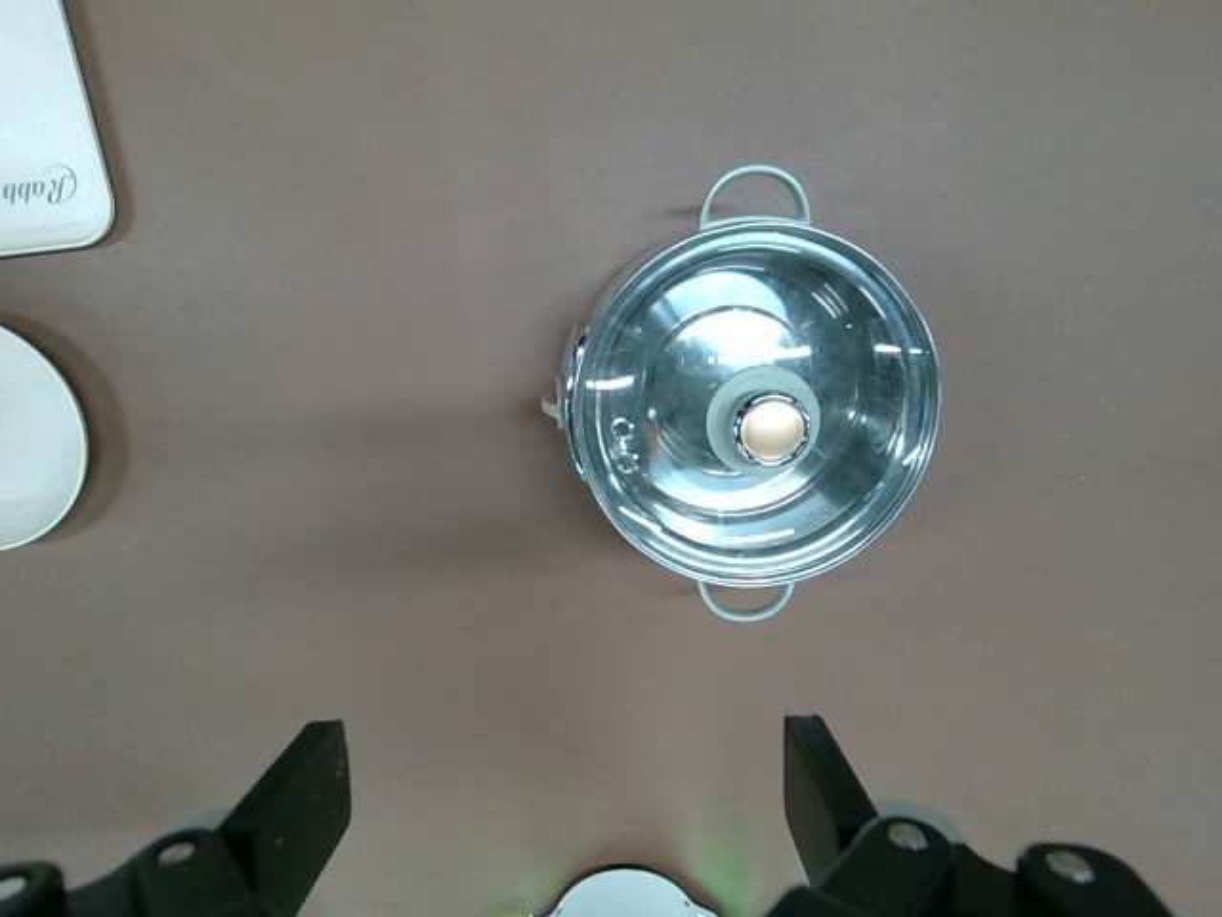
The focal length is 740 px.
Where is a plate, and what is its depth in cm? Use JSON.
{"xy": [44, 440], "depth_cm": 61.2}
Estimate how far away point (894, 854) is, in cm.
10.0
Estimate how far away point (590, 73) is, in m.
0.56
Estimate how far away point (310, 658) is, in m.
0.67
